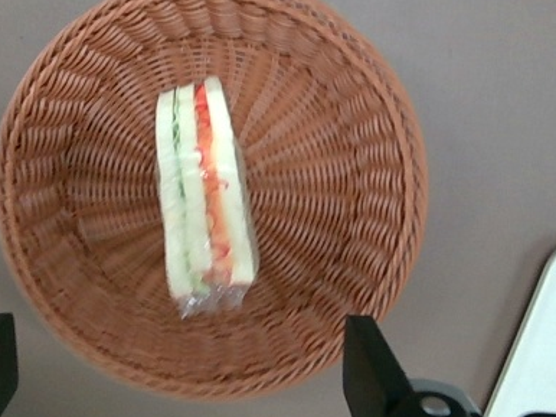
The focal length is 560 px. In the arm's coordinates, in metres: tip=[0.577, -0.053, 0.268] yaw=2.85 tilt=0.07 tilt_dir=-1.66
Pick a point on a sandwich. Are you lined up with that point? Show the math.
Sandwich: at (205, 199)
Spot straight below the gripper: (207, 207)
Gap right in the image ≈ -0.001 m
Gap up in the image ≈ 0.003 m
Image right, in the arm's axes = (cos(yaw), sin(yaw)) = (cos(2.85), sin(2.85)) = (-0.958, 0.287)
Image up, in the arm's axes = (-sin(yaw), cos(yaw)) = (-0.287, -0.958)
Move = gap right · image right + gap up · image up = -0.001 · (-0.958, 0.287) + 0.003 · (-0.287, -0.958) = (0.000, -0.003) m
New position = tip + move = (0.577, -0.053) + (0.000, -0.003) = (0.577, -0.056) m
Distance to move = √(0.000² + (-0.003)²) = 0.003 m
Lined up (within 0.02 m)? 0.003 < 0.02, so yes
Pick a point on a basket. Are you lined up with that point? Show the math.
Basket: at (337, 166)
Spot straight below the gripper: (207, 207)
Gap right in the image ≈ 0.093 m
Gap up in the image ≈ 0.010 m
Image right, in the arm's axes = (cos(yaw), sin(yaw)) = (cos(2.85), sin(2.85)) = (-0.958, 0.287)
Image up, in the arm's axes = (-sin(yaw), cos(yaw)) = (-0.287, -0.958)
Move = gap right · image right + gap up · image up = 0.093 · (-0.958, 0.287) + 0.010 · (-0.287, -0.958) = (-0.092, 0.017) m
New position = tip + move = (0.577, -0.053) + (-0.092, 0.017) = (0.485, -0.036) m
Distance to move = √((-0.092)² + 0.017²) = 0.094 m
Lined up (within 0.02 m)? 0.094 ≥ 0.02, so no
